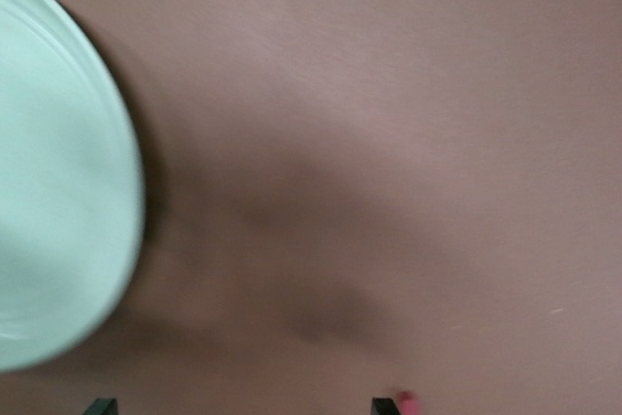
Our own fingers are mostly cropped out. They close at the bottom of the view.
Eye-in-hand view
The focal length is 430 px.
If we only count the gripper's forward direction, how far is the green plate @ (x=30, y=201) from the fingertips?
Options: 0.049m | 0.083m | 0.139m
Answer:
0.049m
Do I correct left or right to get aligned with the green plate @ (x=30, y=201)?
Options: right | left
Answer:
left
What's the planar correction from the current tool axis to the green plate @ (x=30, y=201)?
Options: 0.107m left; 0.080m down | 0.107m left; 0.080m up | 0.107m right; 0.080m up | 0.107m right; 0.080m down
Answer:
0.107m left; 0.080m up
